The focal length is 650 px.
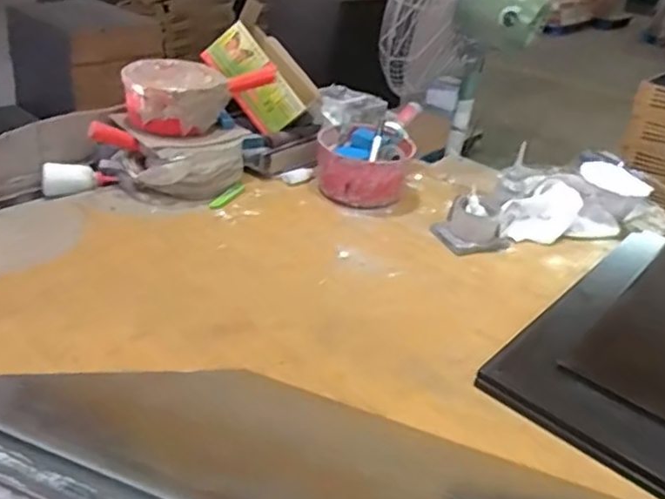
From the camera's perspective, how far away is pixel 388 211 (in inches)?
52.60

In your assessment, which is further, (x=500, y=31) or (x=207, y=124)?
(x=500, y=31)

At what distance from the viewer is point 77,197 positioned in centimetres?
119.3

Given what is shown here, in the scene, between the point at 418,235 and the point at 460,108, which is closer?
the point at 418,235

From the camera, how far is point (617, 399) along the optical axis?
0.87 meters

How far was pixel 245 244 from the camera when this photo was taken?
3.740 feet

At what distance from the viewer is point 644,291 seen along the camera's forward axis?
3.439ft

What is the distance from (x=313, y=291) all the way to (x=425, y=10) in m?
0.76

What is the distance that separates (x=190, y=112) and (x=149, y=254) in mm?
353

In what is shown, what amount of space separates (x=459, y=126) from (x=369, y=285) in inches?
27.04

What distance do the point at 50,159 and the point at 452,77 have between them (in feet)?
3.14

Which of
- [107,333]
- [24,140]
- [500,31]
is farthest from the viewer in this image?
[500,31]

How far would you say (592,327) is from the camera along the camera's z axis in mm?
962

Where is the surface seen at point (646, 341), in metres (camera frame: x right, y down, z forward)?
(0.423, 0.125, 0.915)

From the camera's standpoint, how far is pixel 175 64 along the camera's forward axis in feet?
4.45

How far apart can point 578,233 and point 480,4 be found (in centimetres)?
53.6

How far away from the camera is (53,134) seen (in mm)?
1213

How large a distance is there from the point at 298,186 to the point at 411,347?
51.6 centimetres

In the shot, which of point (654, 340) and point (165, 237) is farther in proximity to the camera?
point (165, 237)

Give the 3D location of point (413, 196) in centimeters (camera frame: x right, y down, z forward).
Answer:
(17.0, -11.2, 138.5)

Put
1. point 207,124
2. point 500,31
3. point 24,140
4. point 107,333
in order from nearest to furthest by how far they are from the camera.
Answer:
point 107,333, point 24,140, point 207,124, point 500,31

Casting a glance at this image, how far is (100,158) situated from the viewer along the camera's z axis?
122.6 centimetres

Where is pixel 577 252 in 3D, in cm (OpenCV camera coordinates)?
(46.1, 0.4, 126.7)
